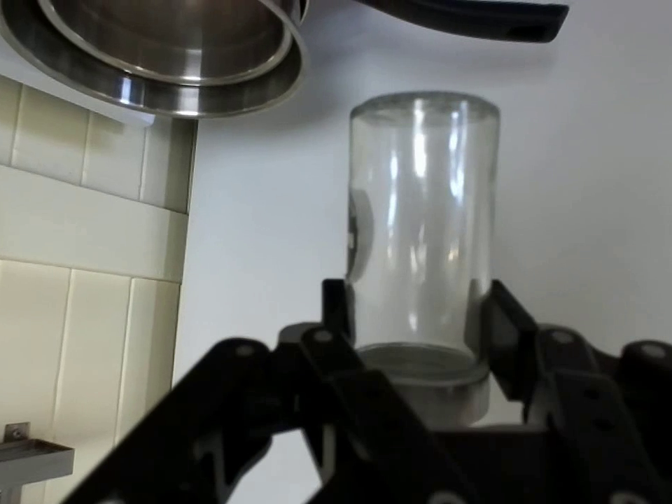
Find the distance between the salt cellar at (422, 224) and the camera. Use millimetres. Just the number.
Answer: 146
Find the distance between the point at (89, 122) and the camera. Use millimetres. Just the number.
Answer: 629
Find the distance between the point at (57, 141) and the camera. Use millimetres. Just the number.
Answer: 595
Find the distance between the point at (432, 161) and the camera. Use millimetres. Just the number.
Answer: 146
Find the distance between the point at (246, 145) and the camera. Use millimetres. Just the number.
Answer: 644
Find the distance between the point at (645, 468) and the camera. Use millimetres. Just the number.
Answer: 77
